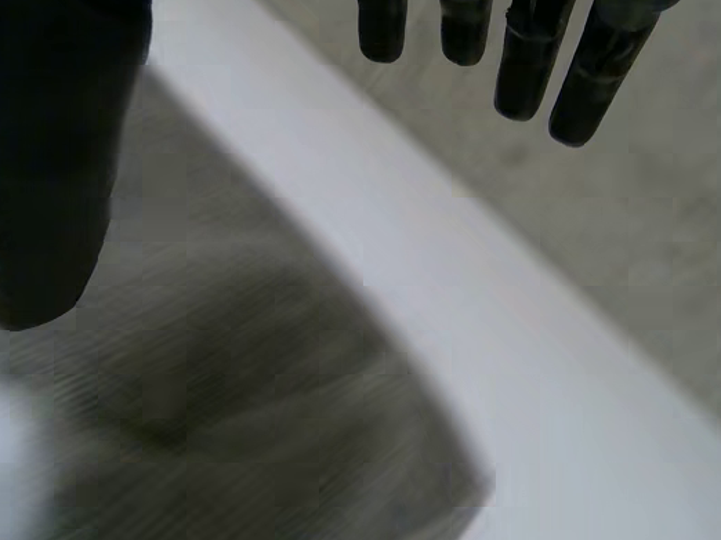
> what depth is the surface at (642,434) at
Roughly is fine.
500 mm
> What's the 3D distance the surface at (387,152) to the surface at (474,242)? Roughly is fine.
145 mm
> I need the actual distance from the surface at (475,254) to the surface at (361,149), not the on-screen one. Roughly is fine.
163 mm
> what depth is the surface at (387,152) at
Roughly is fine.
622 mm
